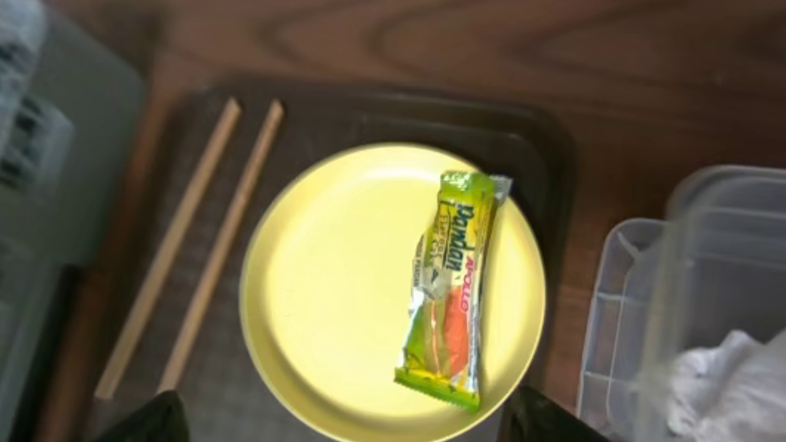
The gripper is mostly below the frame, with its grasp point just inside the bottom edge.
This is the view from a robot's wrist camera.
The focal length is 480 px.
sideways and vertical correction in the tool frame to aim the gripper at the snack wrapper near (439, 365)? 57 mm to the right and 100 mm down
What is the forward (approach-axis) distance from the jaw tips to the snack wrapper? 152 mm
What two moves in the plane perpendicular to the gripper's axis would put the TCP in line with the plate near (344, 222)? 3 mm to the right and 42 mm down
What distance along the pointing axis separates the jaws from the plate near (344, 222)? 228 mm
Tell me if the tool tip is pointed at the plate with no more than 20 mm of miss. no
